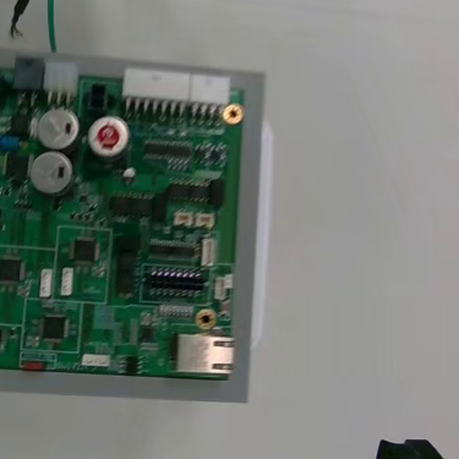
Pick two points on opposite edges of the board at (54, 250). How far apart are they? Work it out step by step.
Real size ≈ 12.9 cm
Edge pixels: (48, 371), (62, 91)
Size in the image = √((62 − 48)² + (371 − 91)²) = 280 px
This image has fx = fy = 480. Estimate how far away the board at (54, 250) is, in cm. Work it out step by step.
Distance = focal length × real size / size in the image = 480 × 12.9 / 280 = 22.1 cm
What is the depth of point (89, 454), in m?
0.349
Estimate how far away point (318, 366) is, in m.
0.367
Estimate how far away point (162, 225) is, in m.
0.227
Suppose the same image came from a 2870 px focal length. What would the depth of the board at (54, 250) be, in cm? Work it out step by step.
Distance = focal length × real size / size in the image = 2870 × 12.9 / 280 = 132.2 cm
